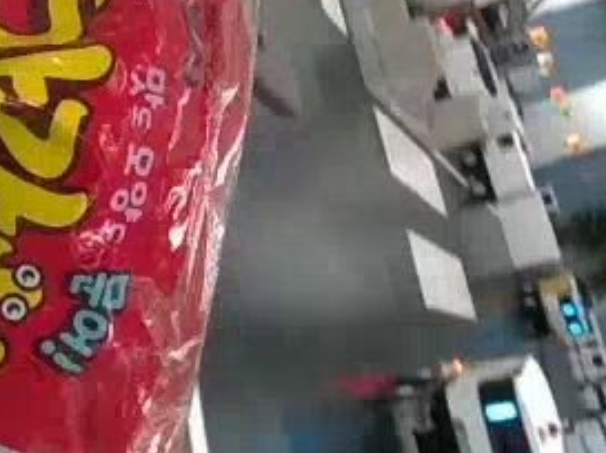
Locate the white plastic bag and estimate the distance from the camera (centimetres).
No white plastic bag in view
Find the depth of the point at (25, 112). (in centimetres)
Roughly 17 centimeters
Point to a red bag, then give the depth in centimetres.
(61, 185), 17 centimeters
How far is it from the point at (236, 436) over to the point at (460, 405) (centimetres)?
Roughly 148 centimeters
